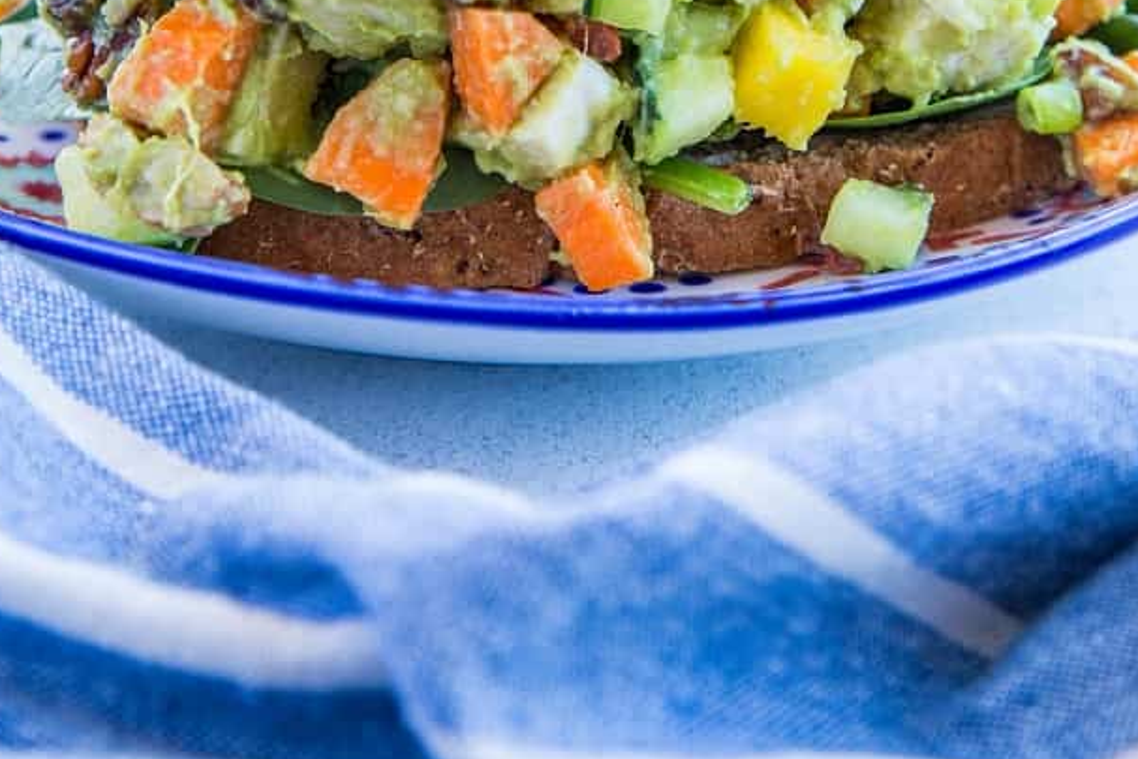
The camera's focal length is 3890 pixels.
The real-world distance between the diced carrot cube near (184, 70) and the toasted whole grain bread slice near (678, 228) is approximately 0.060 m.
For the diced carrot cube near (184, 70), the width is 0.017 m.
